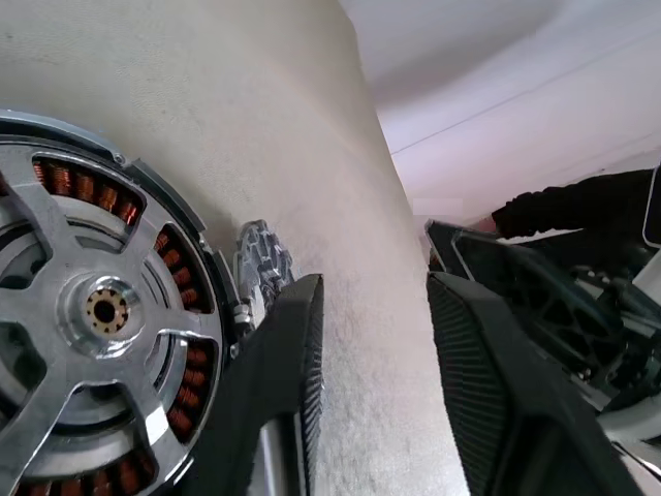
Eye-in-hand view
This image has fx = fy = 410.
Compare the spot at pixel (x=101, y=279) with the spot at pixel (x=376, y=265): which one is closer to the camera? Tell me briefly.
The spot at pixel (x=101, y=279) is closer to the camera.
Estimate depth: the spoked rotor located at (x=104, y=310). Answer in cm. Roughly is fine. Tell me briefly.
That's 10 cm.
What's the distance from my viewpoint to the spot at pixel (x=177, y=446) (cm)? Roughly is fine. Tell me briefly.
It's about 10 cm away.
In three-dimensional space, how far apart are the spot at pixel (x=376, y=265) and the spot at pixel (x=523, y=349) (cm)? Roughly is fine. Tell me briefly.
31 cm or so.
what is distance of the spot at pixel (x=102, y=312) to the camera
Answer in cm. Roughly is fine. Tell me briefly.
About 10 cm.
